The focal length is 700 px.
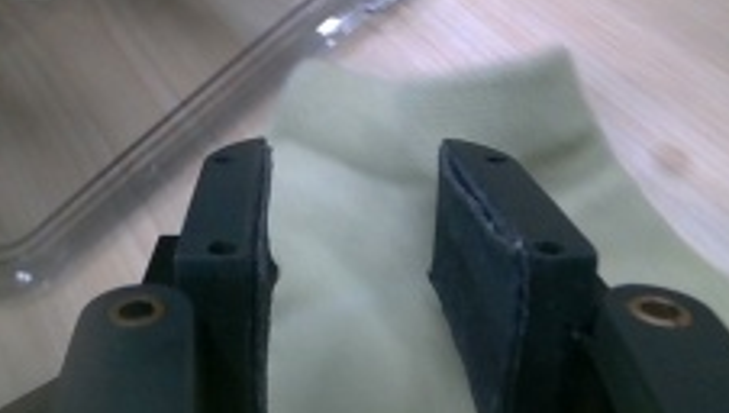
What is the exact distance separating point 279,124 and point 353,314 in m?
0.066

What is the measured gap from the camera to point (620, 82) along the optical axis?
143mm

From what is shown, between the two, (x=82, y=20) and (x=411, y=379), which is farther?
(x=82, y=20)

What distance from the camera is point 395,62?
0.162m

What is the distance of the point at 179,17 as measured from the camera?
0.191 metres

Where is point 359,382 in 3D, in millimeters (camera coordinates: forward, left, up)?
(104, 1, -25)

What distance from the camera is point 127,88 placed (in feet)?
0.611

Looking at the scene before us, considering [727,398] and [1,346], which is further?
[1,346]

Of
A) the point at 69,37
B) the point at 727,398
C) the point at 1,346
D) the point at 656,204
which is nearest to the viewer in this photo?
the point at 727,398

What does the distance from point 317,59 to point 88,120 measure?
0.068 meters

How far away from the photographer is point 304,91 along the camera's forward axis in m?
0.163

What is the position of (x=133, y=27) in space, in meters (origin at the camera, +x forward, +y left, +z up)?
(0.196, 0.067, 0.052)

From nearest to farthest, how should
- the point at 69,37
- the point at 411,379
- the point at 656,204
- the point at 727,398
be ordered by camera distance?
the point at 727,398 < the point at 411,379 < the point at 656,204 < the point at 69,37

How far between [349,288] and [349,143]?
35 millimetres

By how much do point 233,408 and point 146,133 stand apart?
0.122 m

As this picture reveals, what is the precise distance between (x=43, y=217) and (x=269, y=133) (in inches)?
2.56

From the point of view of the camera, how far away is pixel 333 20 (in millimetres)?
172

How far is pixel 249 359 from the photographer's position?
0.070 metres

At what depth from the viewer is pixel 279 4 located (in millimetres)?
180

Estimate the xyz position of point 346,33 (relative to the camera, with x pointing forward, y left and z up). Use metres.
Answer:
(0.169, 0.005, 0.042)

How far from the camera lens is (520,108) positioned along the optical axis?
137 mm

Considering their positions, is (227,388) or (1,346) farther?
(1,346)
